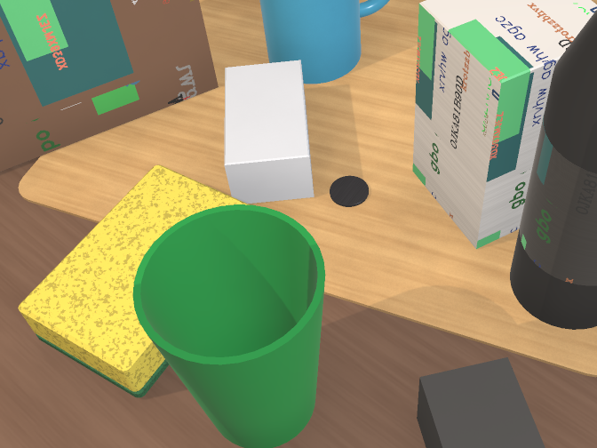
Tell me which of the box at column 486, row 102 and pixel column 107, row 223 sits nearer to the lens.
The box at column 486, row 102
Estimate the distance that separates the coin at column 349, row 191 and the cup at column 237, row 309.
12.3 cm
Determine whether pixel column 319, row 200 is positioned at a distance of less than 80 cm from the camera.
Yes
